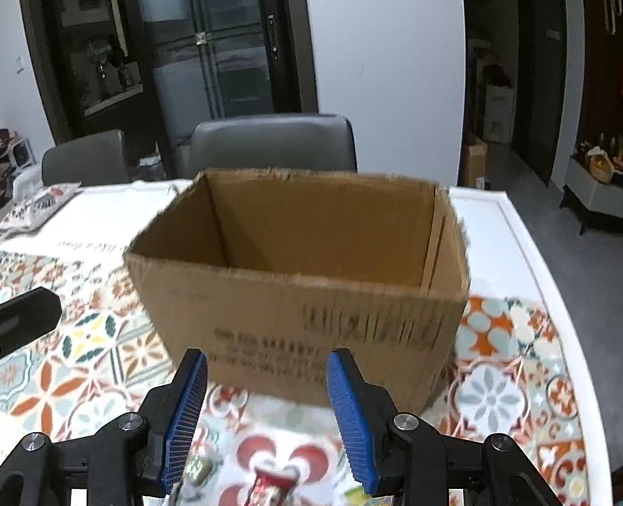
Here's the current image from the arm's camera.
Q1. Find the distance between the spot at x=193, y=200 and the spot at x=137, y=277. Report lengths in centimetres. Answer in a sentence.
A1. The spot at x=137, y=277 lies at a distance from the spot at x=193, y=200 of about 11.2 centimetres.

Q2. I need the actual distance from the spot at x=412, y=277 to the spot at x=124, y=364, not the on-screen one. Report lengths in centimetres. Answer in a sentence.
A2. The spot at x=412, y=277 and the spot at x=124, y=364 are 32.3 centimetres apart.

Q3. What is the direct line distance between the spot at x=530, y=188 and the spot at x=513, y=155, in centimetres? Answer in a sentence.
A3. The vector from the spot at x=530, y=188 to the spot at x=513, y=155 has a length of 76.3 centimetres.

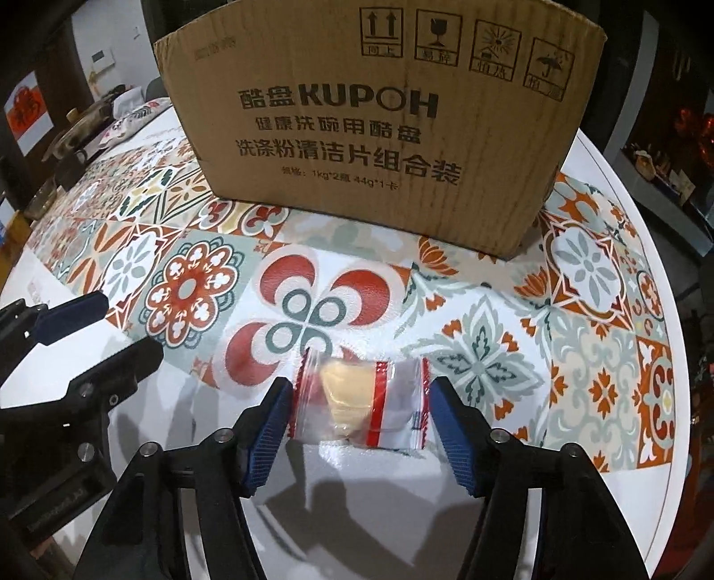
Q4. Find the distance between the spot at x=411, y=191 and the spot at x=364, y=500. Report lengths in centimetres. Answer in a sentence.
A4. The spot at x=364, y=500 lies at a distance from the spot at x=411, y=191 of about 15.5 centimetres.

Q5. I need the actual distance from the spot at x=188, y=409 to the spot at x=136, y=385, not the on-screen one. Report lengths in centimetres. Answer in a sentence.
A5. The spot at x=188, y=409 and the spot at x=136, y=385 are 4.4 centimetres apart.

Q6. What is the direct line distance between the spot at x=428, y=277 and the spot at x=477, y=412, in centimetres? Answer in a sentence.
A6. The vector from the spot at x=428, y=277 to the spot at x=477, y=412 has a length of 8.7 centimetres.

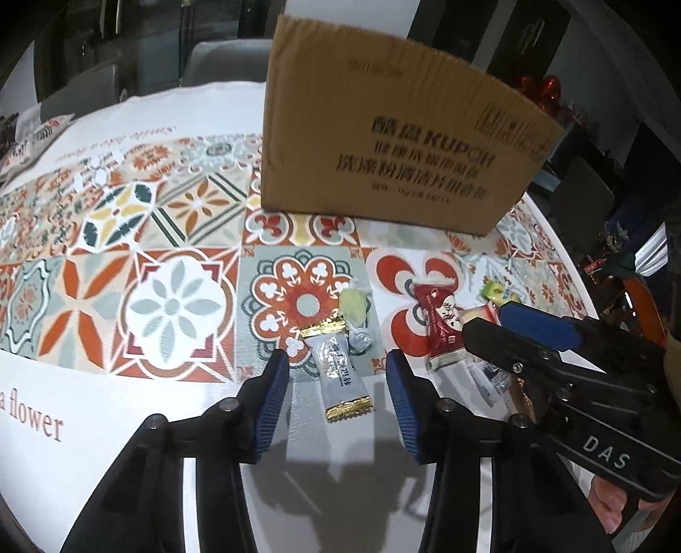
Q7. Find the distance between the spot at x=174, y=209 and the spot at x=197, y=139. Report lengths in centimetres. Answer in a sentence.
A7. The spot at x=197, y=139 lies at a distance from the spot at x=174, y=209 of about 13.9 centimetres.

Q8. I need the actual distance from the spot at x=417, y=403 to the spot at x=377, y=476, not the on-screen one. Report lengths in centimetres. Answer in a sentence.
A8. The spot at x=417, y=403 and the spot at x=377, y=476 are 7.6 centimetres apart.

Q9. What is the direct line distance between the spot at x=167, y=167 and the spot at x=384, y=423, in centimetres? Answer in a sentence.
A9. The vector from the spot at x=167, y=167 to the spot at x=384, y=423 has a length of 30.9 centimetres.

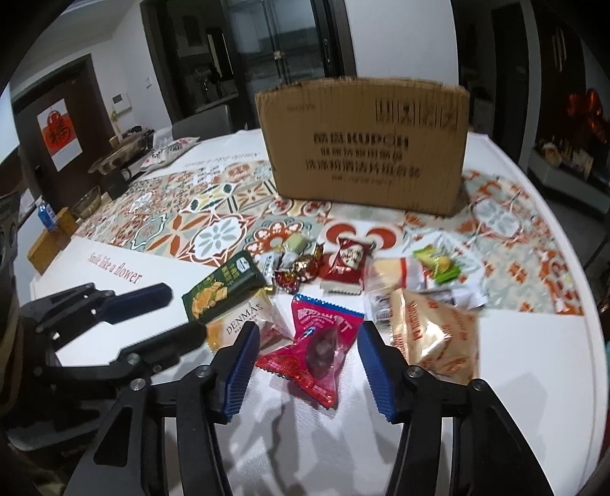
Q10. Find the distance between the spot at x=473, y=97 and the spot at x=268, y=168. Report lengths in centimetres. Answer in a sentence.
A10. The spot at x=268, y=168 lies at a distance from the spot at x=473, y=97 of about 354.6 centimetres.

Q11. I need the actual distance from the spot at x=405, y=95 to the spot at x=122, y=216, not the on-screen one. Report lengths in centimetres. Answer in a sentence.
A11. The spot at x=405, y=95 and the spot at x=122, y=216 are 63.4 centimetres apart.

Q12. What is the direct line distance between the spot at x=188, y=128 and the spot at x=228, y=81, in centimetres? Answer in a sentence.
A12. The vector from the spot at x=188, y=128 to the spot at x=228, y=81 has a length of 276.2 centimetres.

